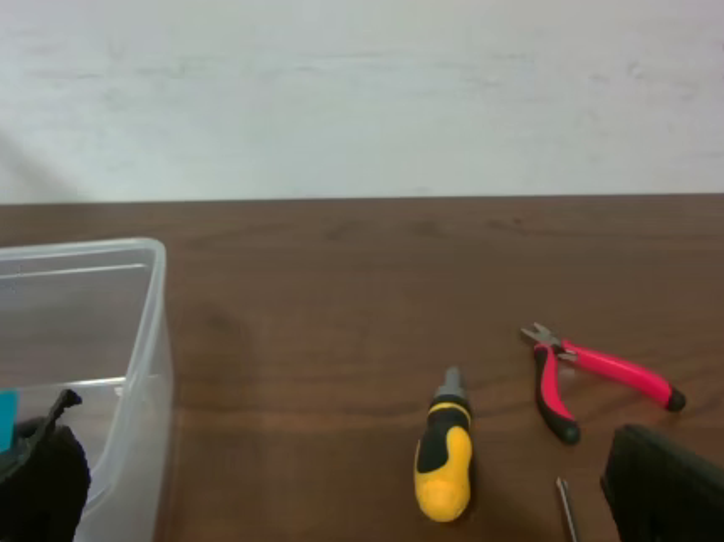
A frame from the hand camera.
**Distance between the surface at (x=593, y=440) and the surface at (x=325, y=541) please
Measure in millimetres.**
Just about 165 mm.

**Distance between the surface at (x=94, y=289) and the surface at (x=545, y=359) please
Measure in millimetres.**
Just about 286 mm.

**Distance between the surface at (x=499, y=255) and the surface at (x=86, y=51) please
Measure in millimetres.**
Just about 440 mm.

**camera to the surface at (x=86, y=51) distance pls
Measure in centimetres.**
51.4 cm, roughly.

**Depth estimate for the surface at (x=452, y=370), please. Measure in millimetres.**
Somewhere near 368 mm.

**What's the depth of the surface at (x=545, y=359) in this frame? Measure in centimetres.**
It's about 36.8 cm away.

